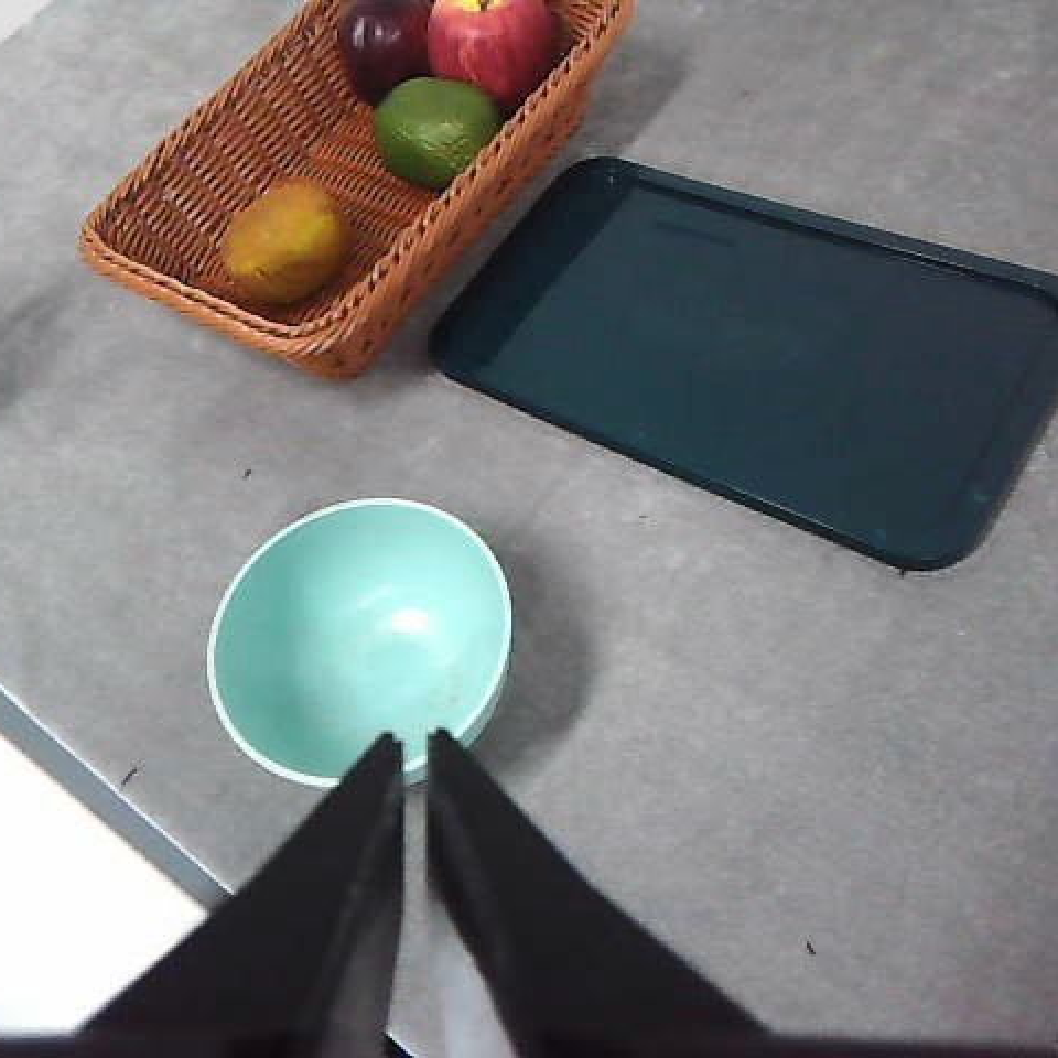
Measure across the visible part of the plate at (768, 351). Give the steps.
Actual size ≈ 27.0 cm
Edges: (512, 230), (1034, 444)
Size in pixels = √((1034 − 512)² + (444 − 230)²) = 564 px
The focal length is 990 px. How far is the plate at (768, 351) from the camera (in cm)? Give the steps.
Distance = focal length × actual size ÷ size in pixels = 990 × 27.0 ÷ 564 = 47.4 cm
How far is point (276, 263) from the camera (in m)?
0.511
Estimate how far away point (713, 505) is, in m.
0.429
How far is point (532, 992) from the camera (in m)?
0.070
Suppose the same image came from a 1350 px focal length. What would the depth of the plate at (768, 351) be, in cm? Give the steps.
Distance = focal length × actual size ÷ size in pixels = 1350 × 27.0 ÷ 564 = 64.6 cm
